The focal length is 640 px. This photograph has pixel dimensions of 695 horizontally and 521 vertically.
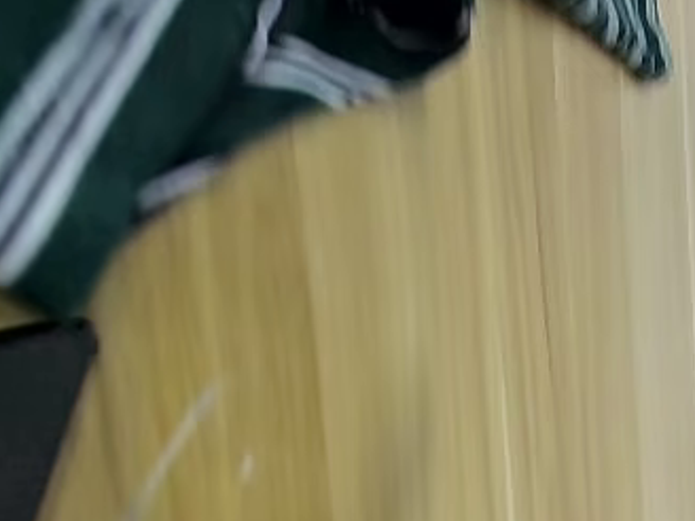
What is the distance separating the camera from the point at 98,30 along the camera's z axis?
99mm

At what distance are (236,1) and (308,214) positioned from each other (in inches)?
1.77

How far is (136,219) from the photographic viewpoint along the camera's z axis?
0.105m

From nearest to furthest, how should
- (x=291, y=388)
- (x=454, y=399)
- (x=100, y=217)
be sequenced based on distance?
1. (x=100, y=217)
2. (x=291, y=388)
3. (x=454, y=399)

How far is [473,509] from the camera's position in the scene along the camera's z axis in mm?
192

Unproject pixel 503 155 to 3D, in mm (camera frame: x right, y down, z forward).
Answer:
(51, -34, 211)

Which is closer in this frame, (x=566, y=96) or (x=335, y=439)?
(x=335, y=439)

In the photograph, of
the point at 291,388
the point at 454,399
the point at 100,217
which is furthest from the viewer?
the point at 454,399

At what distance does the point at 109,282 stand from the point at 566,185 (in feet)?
0.631

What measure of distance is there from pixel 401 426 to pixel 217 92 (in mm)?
98

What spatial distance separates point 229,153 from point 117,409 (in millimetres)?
49

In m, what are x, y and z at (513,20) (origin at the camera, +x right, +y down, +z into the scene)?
(0.055, -0.079, 0.215)

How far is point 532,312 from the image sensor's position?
225 millimetres

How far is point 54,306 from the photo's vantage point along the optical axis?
3.73 inches

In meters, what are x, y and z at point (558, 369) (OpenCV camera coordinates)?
(0.079, 0.041, 0.240)

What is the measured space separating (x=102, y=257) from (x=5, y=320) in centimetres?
1.6

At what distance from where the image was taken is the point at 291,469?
136 millimetres

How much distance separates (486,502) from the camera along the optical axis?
0.649ft

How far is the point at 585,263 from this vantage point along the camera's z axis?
0.261 metres

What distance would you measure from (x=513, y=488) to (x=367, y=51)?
15.0cm

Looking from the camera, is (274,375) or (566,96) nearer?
(274,375)

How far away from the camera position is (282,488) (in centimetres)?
13.4

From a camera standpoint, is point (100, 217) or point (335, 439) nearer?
point (100, 217)
